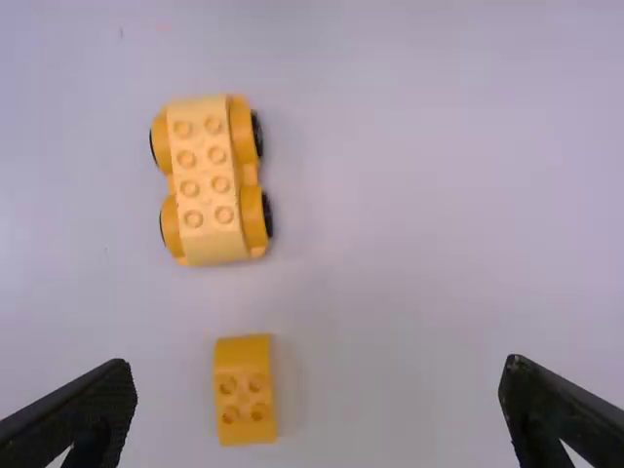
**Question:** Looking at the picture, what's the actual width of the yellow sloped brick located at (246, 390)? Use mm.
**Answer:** 32

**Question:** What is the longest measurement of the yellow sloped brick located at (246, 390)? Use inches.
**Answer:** 2.3

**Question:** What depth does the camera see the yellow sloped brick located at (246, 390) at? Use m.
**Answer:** 0.208

